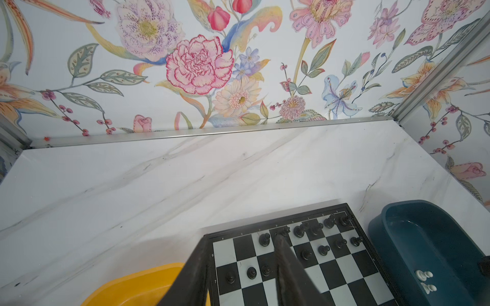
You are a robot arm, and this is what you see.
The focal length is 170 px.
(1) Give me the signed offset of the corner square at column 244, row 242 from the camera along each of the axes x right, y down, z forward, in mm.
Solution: (3, 160, 313)
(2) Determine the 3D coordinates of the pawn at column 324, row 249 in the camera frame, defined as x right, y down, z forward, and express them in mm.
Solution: (148, 170, 311)
